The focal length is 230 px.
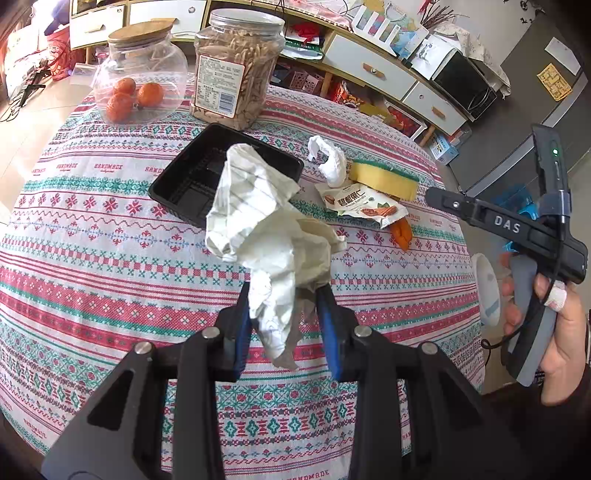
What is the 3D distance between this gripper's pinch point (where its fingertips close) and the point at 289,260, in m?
0.05

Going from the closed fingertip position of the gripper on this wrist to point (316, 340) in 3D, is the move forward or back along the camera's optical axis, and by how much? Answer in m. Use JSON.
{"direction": "forward", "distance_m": 0.059}

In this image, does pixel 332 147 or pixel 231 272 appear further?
pixel 332 147

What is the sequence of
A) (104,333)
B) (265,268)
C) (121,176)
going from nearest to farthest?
(265,268) < (104,333) < (121,176)

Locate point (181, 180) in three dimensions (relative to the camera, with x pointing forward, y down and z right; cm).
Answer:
(20.8, -5.2, -10.5)

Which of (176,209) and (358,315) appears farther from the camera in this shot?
(358,315)

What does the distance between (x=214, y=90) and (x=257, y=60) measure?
6.4 cm

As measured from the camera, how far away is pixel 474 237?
103.7 cm

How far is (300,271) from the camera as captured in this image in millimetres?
98

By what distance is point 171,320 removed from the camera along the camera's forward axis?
0.16 metres

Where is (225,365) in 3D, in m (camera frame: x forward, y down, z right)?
(0.065, 0.045, -0.020)

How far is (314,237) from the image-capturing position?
4.04 inches

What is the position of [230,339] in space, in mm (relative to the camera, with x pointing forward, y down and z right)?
(73, 38, -20)

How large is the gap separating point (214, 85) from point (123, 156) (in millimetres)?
134

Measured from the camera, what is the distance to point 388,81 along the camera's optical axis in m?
0.85

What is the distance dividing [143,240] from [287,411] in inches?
7.72

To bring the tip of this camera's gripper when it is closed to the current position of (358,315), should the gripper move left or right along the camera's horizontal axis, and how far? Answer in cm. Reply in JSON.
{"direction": "right", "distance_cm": 7.6}

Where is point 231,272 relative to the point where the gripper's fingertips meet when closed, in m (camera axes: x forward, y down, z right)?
(0.062, 0.000, -0.047)

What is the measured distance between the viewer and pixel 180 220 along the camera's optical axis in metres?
0.20

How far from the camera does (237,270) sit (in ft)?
0.64

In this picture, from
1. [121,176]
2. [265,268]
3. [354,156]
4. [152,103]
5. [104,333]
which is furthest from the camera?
[354,156]

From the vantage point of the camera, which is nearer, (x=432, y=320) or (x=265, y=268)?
(x=265, y=268)

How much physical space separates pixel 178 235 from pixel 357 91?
122.3cm

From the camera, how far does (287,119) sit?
1.028ft

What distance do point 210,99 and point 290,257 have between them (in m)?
0.24

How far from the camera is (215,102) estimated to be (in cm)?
23.6

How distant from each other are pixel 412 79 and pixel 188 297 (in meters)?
1.26
